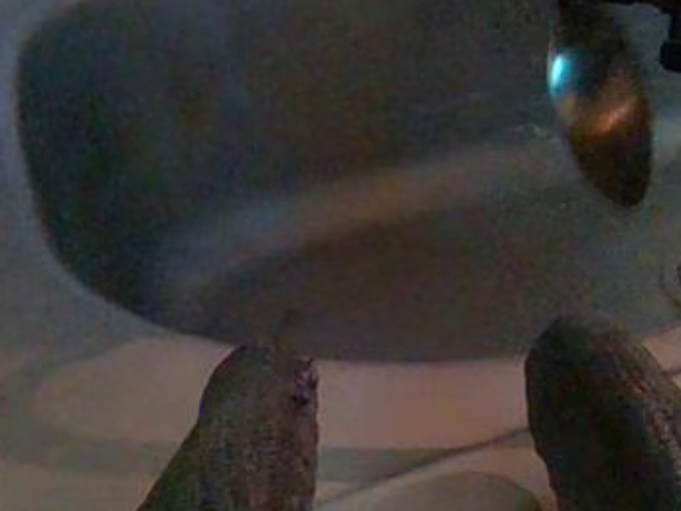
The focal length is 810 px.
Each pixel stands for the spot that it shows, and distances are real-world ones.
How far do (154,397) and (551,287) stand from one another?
34.4cm

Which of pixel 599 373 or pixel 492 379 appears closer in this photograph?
pixel 599 373

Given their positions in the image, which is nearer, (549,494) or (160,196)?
(549,494)

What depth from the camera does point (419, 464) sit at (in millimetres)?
114

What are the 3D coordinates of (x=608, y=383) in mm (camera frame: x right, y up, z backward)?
(28, -14, -82)

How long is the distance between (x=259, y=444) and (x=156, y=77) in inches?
13.42

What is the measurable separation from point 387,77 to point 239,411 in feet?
1.323

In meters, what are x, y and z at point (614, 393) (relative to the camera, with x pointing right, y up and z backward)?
(0.028, -0.014, -0.080)

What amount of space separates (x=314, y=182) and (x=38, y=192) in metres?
0.271

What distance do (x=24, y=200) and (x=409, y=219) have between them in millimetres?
310

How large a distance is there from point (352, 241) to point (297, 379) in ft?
1.238

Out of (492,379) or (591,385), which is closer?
(591,385)

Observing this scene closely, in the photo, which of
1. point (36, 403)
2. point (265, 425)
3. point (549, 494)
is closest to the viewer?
point (265, 425)

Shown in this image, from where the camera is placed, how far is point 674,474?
0.067m

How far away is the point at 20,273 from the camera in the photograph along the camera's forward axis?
170 mm

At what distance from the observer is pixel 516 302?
0.431 m

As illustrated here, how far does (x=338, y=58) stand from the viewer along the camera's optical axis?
44.9 centimetres

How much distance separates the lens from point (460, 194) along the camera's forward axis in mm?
501

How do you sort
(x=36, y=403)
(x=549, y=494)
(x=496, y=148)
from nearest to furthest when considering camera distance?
(x=549, y=494), (x=36, y=403), (x=496, y=148)

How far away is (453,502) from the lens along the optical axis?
0.356ft

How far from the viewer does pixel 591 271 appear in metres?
0.452

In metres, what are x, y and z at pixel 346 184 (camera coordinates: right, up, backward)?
(0.004, 0.041, -0.483)

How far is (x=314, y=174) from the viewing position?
1.552ft
